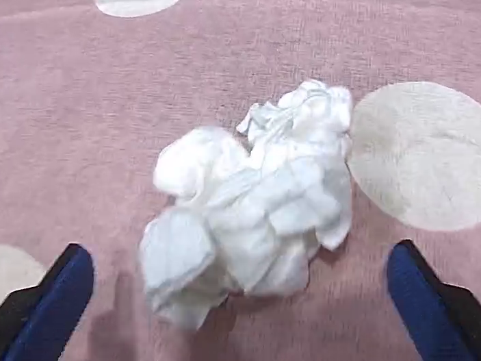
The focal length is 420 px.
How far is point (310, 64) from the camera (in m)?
0.184
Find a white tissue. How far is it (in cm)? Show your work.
Pixel: (249, 219)
Opposite edges: (139, 255), (346, 167)
Size in pixels = sqrt((346 - 139)**2 + (255 - 167)**2) = 225 px
Actual size ~ 6.3 cm
Depth = focal length * actual size / size in pixels = 420 * 6.3 / 225 = 11.8 cm
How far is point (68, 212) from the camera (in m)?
0.157
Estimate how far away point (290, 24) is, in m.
0.202
